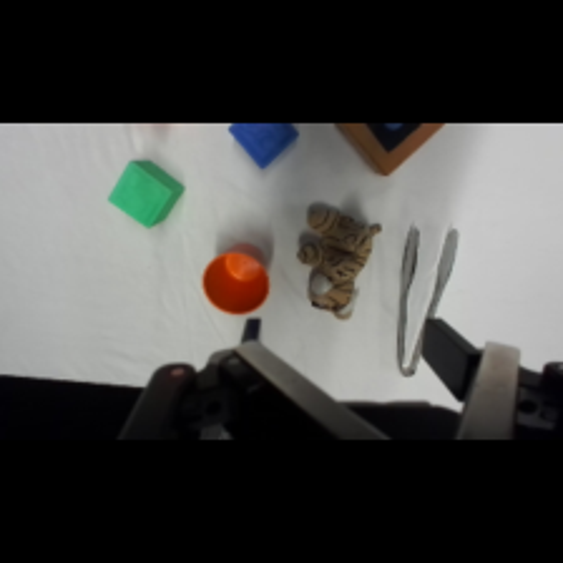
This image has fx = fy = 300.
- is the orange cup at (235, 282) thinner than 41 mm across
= no
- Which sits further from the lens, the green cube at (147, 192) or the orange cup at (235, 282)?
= orange cup
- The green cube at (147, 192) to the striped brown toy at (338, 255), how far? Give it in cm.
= 24.3
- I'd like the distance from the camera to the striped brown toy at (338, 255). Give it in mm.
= 386
